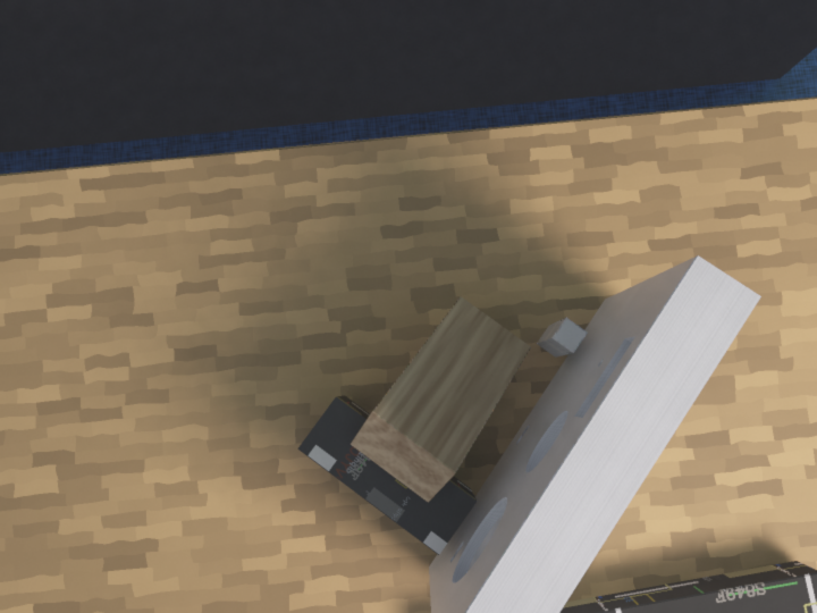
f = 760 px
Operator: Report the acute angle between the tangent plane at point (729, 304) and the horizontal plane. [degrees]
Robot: 0°.
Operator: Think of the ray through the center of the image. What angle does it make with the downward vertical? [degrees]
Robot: 6°.
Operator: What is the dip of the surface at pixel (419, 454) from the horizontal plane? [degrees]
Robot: 50°.
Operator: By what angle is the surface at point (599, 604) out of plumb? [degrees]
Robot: 0°.
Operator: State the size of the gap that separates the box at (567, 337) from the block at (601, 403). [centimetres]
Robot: 0.6 centimetres.
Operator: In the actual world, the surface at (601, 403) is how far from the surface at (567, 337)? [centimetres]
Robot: 10.6 centimetres.
